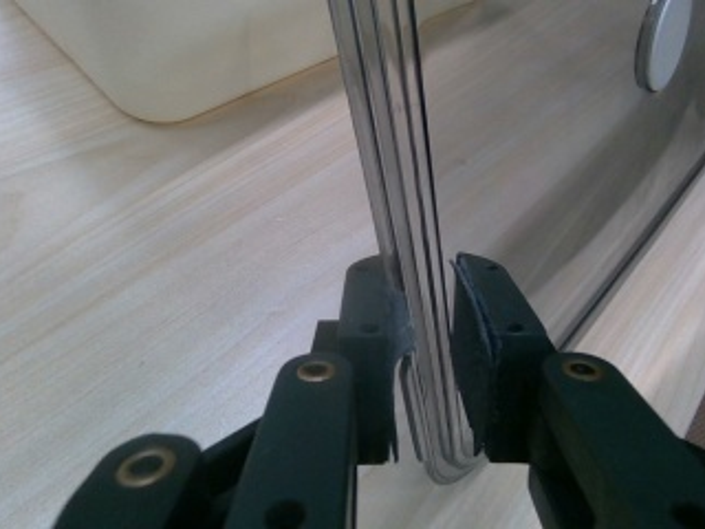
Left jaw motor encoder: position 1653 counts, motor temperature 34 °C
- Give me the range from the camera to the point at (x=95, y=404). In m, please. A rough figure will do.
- 0.16 m
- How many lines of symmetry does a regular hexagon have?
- A regular hexagon has six lines of symmetry.
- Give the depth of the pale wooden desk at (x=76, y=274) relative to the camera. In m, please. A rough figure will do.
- 0.19 m
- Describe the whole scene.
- A black two-jawed gripper is at a stack of thin, shiny metal pieces above a pale wood-grain surface. A cream-coloured object with a rounded corner is at the top left, and part of a round, silvery disc shows at the top right.
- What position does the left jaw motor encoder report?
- 1653 counts
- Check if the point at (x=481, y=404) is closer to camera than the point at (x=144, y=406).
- Yes
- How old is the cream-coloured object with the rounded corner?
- I can't tell its age from the photo.
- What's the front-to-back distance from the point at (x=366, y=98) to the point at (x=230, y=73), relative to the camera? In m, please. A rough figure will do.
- 0.15 m
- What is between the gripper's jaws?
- A stack of thin, shiny metal pieces
